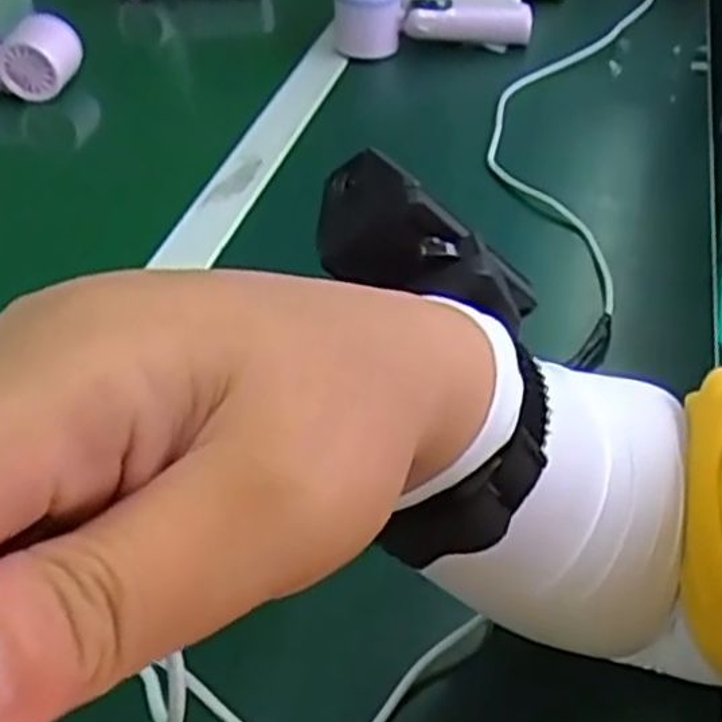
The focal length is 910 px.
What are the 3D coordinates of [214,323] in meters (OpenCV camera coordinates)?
(-0.021, -0.005, 0.133)

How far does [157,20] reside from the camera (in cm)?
102.6

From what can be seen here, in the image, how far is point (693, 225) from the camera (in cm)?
54.3

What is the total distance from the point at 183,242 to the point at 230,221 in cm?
3.5

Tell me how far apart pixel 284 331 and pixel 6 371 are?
4.1 centimetres

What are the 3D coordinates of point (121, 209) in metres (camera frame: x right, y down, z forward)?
(-0.231, -0.147, 0.891)

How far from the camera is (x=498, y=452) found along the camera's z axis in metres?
0.210

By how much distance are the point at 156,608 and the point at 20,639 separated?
0.017 m

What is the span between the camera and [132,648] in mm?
121

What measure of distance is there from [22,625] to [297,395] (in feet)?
0.154

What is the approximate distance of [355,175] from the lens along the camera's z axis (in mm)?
242

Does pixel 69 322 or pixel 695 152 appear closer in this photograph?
pixel 69 322

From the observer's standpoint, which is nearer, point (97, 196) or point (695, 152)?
point (695, 152)

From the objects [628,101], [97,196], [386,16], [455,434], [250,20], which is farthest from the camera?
[250,20]

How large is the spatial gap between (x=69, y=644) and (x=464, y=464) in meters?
0.110

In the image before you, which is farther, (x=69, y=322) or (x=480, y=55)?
(x=480, y=55)

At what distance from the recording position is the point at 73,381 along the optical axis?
122 millimetres

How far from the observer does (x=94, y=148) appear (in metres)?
0.844

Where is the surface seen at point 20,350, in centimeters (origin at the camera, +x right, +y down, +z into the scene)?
(-4.5, -0.1, 12.2)

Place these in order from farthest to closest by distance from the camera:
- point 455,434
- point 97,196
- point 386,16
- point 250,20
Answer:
point 250,20, point 97,196, point 386,16, point 455,434

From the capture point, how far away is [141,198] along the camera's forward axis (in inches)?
35.16

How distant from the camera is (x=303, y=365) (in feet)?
0.453

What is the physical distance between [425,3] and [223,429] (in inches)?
29.29
